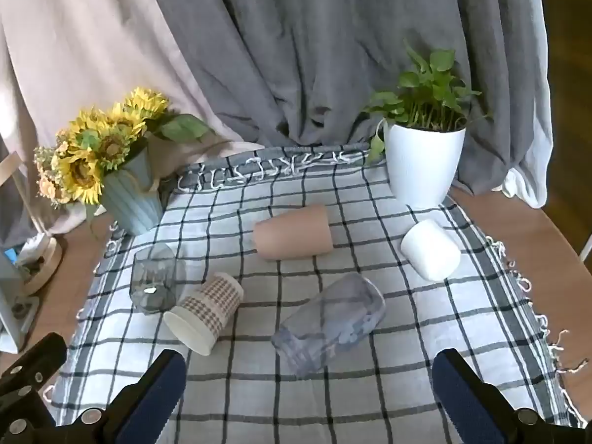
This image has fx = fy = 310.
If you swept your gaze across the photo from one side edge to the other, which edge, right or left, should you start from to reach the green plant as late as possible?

left

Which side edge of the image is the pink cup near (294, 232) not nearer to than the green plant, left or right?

right

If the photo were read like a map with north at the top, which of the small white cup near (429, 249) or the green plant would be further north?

the green plant

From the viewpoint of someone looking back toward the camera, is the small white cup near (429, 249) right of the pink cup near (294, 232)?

no

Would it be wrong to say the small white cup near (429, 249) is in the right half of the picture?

no

